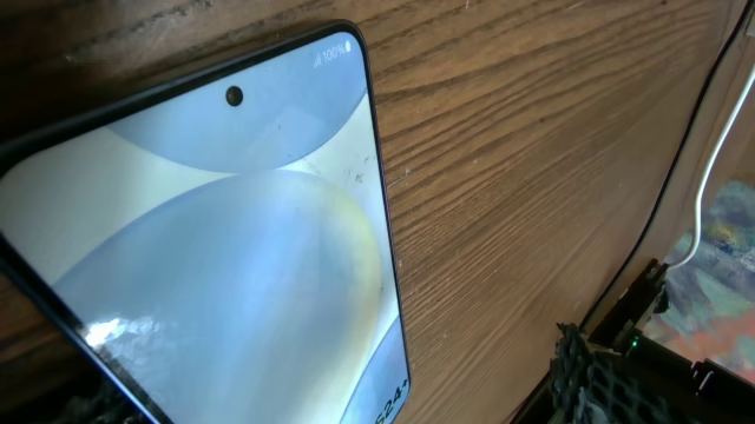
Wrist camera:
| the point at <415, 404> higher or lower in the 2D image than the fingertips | lower |
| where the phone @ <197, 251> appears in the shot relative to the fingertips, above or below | above |
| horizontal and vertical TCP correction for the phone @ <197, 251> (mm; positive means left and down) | (35, -32) |
